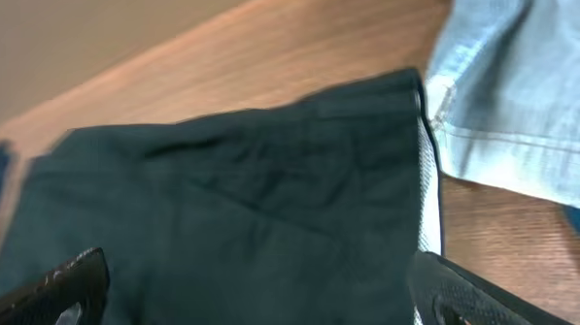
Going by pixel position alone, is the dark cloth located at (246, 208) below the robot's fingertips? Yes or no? no
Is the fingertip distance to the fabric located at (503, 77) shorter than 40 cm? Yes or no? yes
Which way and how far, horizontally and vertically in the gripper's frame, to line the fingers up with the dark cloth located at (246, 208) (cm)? 1.6 to the left; 6.6 down
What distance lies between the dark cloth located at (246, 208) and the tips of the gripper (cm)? 14.1
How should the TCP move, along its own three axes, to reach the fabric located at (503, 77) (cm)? 15.0 to the right; 3.1 up; 12.9 forward
